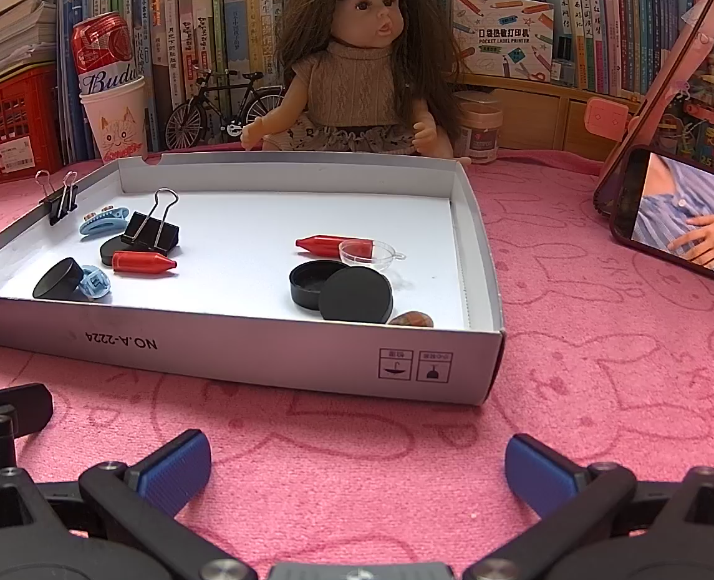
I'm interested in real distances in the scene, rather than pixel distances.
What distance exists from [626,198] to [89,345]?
0.360 m

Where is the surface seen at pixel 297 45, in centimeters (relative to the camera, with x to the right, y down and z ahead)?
(-5.7, -23.4, 39.9)

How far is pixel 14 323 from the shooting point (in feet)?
0.602

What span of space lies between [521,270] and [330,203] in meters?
0.150

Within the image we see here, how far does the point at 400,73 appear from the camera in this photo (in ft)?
1.337

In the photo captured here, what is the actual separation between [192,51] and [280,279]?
1.343 feet

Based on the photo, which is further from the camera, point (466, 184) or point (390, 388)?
point (466, 184)

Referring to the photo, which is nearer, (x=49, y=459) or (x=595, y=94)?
(x=49, y=459)

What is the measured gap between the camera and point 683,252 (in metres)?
0.287

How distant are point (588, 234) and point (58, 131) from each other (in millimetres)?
621

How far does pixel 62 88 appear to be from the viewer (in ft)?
1.552

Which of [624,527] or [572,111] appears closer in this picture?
[624,527]

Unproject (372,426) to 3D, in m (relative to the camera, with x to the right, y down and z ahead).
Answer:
(0.006, 0.050, 0.167)

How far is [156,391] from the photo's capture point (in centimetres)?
17.8

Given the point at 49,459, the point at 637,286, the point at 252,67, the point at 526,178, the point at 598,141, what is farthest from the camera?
the point at 252,67

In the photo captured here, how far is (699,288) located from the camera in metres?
0.265

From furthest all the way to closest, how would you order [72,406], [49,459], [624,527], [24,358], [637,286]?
[637,286] → [24,358] → [72,406] → [49,459] → [624,527]

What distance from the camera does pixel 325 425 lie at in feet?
0.549

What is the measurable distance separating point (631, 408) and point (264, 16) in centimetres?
53.6

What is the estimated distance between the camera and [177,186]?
0.379m

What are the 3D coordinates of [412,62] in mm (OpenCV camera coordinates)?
(52, -218, 405)

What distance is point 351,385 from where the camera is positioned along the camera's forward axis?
173 mm

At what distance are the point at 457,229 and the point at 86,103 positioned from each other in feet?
1.374
